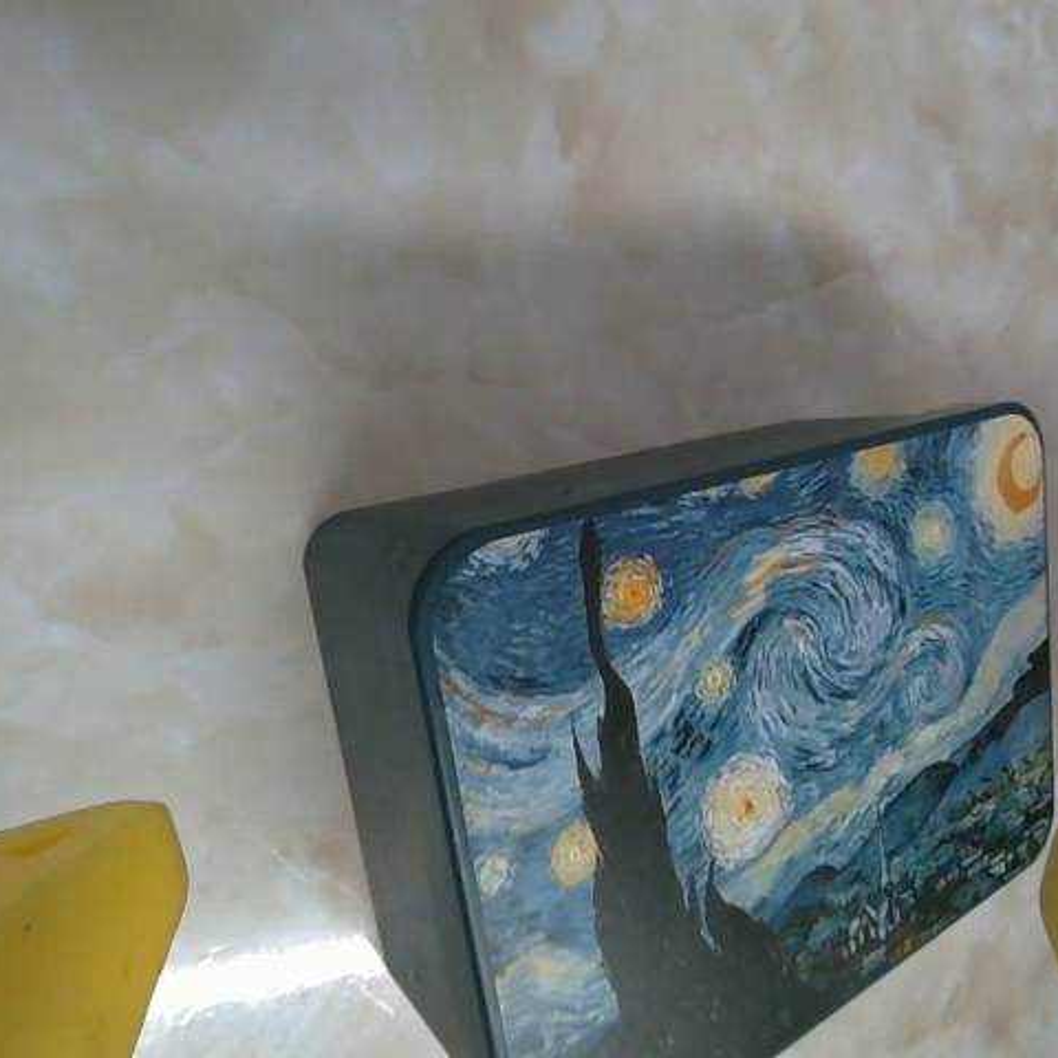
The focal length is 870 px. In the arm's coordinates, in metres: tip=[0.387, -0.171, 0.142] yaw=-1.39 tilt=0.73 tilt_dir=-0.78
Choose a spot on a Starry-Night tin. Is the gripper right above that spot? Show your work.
Starry-Night tin: at (693, 710)
Going straight down, the gripper lands at: (413, 734)
Gap right in the picture ~ 0.054 m
Gap up in the picture ~ -0.004 m
Picture right, in the arm's axes = (cos(yaw), sin(yaw)) = (cos(-1.39), sin(-1.39)) = (0.180, -0.984)
Picture up, in the arm's axes = (-sin(yaw), cos(yaw)) = (0.984, 0.180)
Move = gap right * picture right + gap up * picture up = 0.054 * (0.180, -0.984) + (-0.004) * (0.984, 0.180) = (0.006, -0.054) m
Goal = tip + move = (0.387, -0.171) + (0.006, -0.054) = (0.393, -0.225) m
Length of the move = sqrt(0.006**2 + (-0.054)**2) = 0.054 m
Lined up (within 0.02 m)? 0.054 >= 0.02, so no
